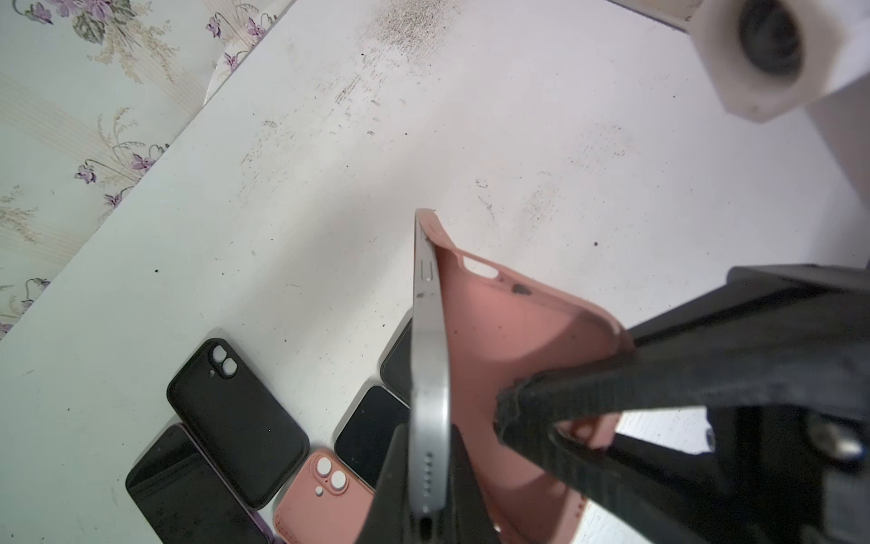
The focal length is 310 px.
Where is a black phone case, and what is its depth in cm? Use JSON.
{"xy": [243, 427], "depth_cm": 29.6}
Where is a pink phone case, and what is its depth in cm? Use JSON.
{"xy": [321, 514], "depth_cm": 27.5}
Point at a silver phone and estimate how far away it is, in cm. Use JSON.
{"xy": [421, 499], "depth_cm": 6.5}
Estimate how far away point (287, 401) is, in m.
0.30
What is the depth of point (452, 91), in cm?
37.0
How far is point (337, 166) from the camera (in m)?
0.36
